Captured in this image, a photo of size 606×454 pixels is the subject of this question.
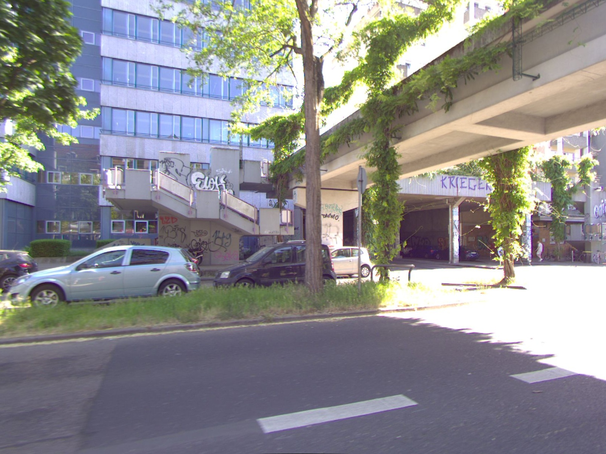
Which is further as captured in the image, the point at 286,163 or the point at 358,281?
the point at 286,163

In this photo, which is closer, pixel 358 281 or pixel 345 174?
pixel 358 281

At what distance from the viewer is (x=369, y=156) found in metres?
11.9

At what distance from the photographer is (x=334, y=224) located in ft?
73.2

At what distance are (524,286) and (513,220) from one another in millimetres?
2600

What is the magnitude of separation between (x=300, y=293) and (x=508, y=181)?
10.2 metres

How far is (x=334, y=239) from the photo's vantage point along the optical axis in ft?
73.1

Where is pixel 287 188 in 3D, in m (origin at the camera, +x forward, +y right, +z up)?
(23.73, -0.99, 2.37)

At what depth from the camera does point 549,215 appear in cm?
3168

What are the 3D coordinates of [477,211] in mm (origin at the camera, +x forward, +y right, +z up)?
(39096, 18360, 1601)

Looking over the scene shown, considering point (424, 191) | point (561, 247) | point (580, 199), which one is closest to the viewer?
point (424, 191)

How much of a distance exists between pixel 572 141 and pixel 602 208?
13.9 m

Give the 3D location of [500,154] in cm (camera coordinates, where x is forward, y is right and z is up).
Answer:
(1319, 702, 246)

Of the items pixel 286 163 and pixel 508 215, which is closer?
pixel 508 215

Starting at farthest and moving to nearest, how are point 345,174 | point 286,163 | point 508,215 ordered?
point 345,174 > point 286,163 > point 508,215

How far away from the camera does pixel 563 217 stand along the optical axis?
104ft

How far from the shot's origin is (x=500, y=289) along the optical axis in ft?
36.0

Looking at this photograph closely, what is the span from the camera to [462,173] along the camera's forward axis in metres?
27.3

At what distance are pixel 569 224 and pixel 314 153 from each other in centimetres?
3190

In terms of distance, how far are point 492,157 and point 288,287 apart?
33.4ft

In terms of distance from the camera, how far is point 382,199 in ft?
37.3

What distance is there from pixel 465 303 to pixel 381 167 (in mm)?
4809

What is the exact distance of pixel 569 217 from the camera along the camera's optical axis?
122 feet
